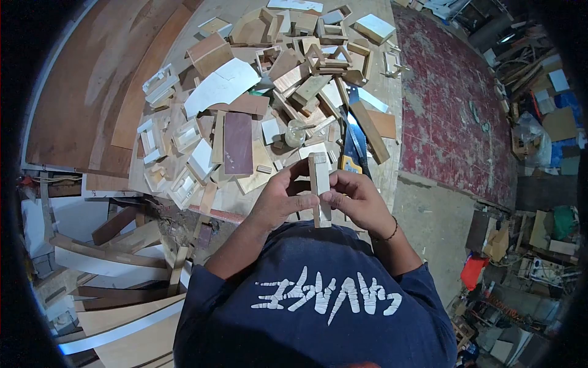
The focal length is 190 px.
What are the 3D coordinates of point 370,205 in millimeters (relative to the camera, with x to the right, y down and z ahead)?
(95, 22, 260)

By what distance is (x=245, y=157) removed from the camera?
56.9 centimetres

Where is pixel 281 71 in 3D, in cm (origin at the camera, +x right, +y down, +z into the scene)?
(-7.8, -40.1, 54.0)

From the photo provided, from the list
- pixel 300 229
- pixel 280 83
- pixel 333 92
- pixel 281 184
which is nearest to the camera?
pixel 281 184

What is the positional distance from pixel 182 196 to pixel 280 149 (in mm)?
395

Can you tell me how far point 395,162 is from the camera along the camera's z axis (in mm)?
681

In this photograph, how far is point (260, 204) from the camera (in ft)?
0.956

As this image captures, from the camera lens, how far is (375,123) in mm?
640

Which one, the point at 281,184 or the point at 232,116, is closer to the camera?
the point at 281,184

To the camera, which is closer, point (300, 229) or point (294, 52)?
point (300, 229)

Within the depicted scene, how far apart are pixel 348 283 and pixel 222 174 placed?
517 mm

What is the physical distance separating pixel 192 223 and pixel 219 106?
1115mm

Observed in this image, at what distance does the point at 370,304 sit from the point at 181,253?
5.203 ft

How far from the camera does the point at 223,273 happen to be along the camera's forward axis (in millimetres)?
324

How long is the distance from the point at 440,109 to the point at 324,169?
183.1cm

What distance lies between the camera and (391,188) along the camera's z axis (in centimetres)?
68.0

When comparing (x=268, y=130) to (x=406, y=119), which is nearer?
(x=268, y=130)

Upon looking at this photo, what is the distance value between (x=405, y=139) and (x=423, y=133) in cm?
23.5

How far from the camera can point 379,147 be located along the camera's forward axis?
25.54 inches

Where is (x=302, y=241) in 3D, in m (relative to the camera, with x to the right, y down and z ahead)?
(-0.004, 0.098, 0.352)

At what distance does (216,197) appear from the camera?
612mm

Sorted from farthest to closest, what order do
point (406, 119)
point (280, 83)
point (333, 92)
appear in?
point (406, 119) → point (333, 92) → point (280, 83)

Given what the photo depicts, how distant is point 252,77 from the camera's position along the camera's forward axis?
0.554 meters
